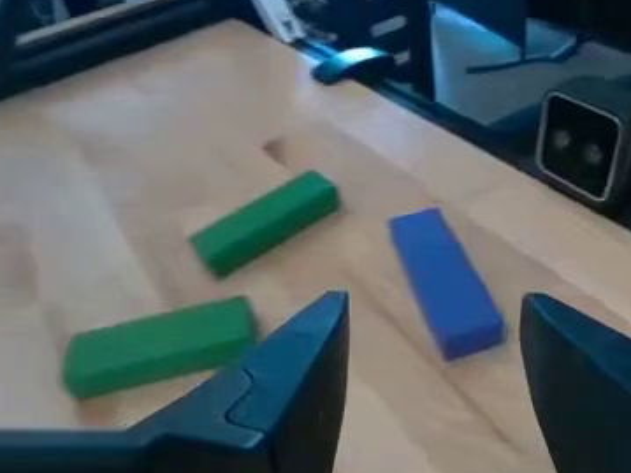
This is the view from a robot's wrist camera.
Operator: Suppose a camera move to centre the blue block at (452, 294) is too large. Which side of centre will the blue block at (452, 294) end up on, right or left?
Robot: left
Operator: In a mirror-image copy of the picture, is the green bar at (236, 240) farther left than the blue block at (452, 294)?
Robot: no
